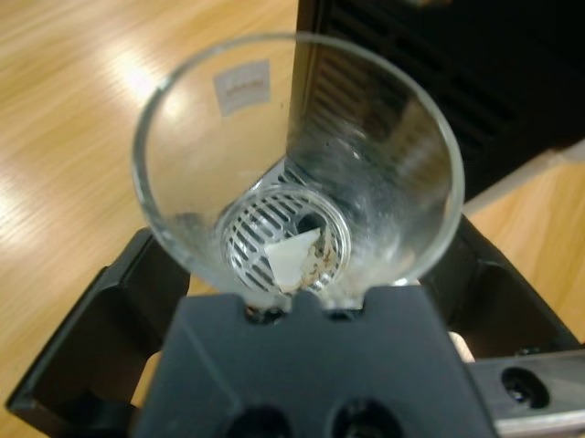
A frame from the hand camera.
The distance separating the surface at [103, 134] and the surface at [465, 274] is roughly 21 centimetres.
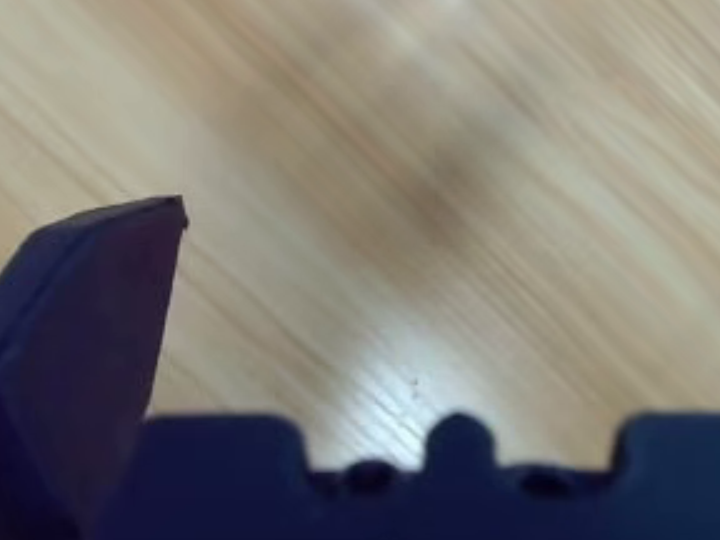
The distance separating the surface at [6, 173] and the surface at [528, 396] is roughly 23 centimetres.
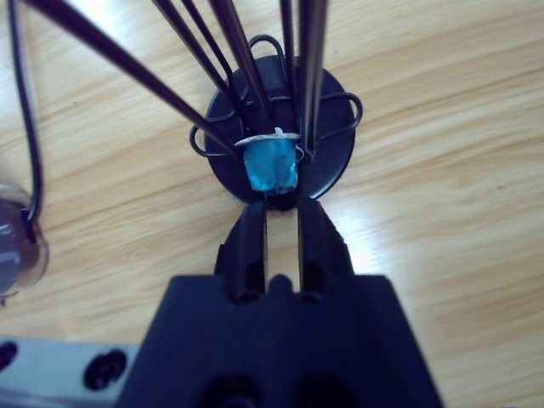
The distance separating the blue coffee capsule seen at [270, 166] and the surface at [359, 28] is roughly 14 centimetres.
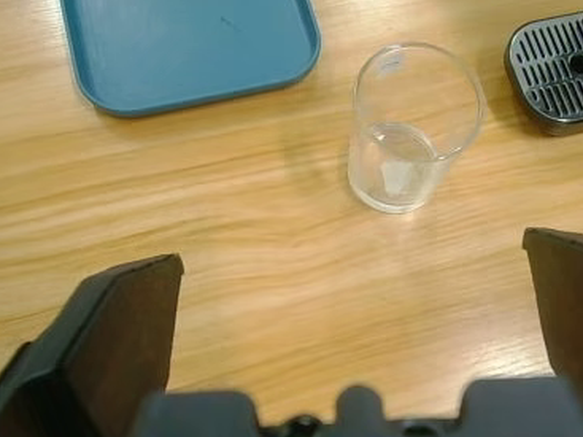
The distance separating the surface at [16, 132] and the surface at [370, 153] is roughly 24 centimetres.
